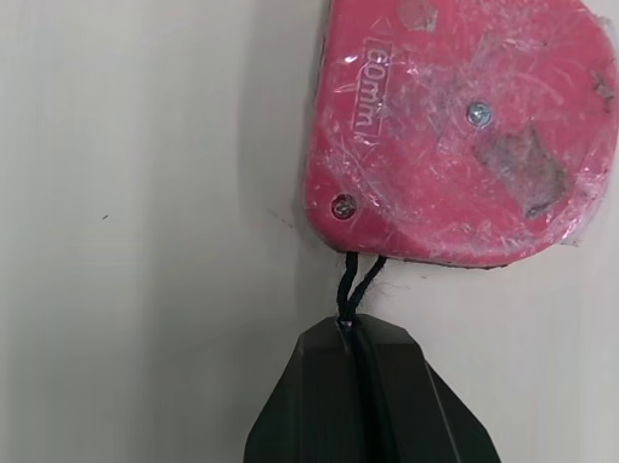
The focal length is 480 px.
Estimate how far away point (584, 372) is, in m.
0.11
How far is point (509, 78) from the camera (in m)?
0.09
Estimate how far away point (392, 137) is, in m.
0.08
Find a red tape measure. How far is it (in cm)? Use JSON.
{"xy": [460, 129], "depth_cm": 8.7}
